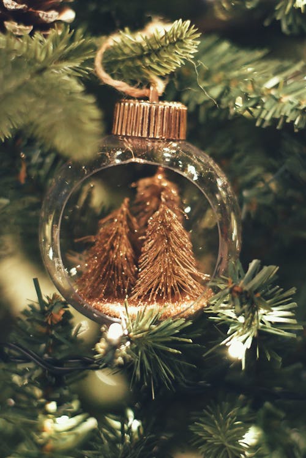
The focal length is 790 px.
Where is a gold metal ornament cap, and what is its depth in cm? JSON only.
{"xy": [150, 119], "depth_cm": 30.5}
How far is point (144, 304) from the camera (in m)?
0.320
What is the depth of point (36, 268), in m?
0.387
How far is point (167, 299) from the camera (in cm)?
32.0
